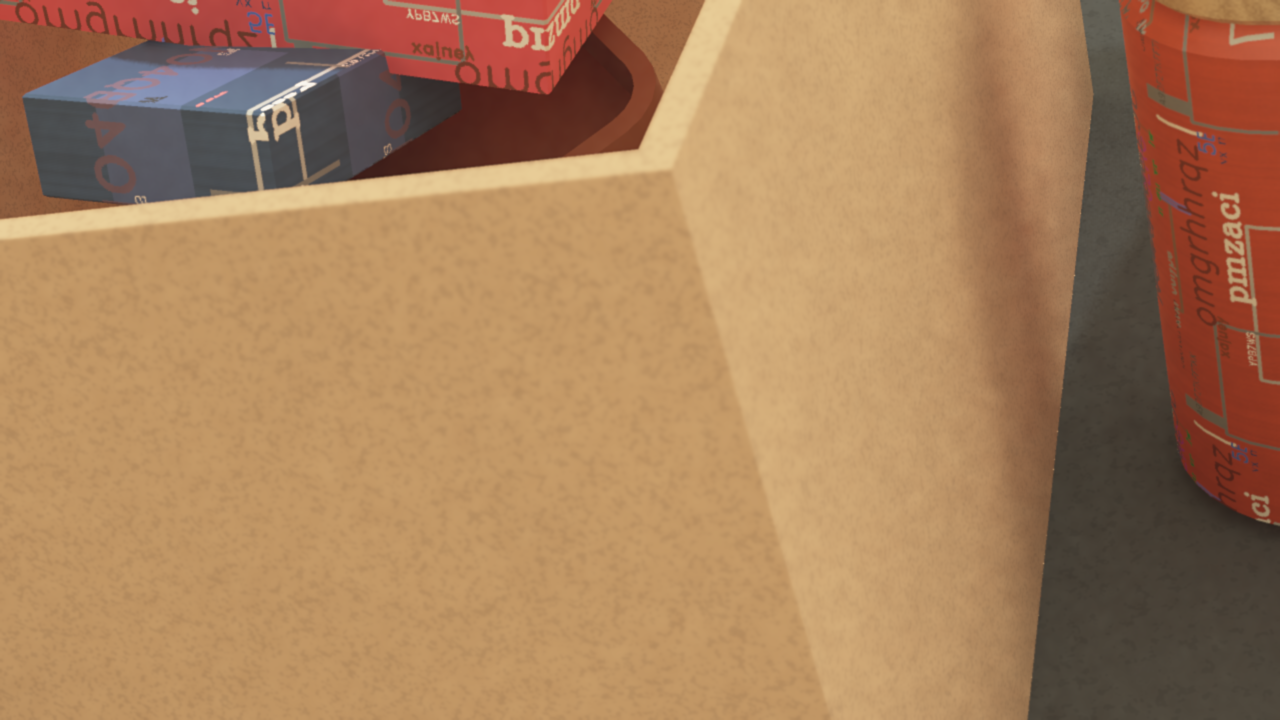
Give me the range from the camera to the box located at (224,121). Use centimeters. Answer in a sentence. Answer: The box located at (224,121) sits about 45.8 cm away.
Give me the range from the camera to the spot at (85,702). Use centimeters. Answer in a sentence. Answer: The spot at (85,702) sits about 31.1 cm away.
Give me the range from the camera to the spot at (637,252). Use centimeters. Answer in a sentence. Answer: The spot at (637,252) sits about 22.9 cm away.
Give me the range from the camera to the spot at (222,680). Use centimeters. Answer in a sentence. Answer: The spot at (222,680) sits about 29.9 cm away.
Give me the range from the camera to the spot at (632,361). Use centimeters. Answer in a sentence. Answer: The spot at (632,361) sits about 23.9 cm away.
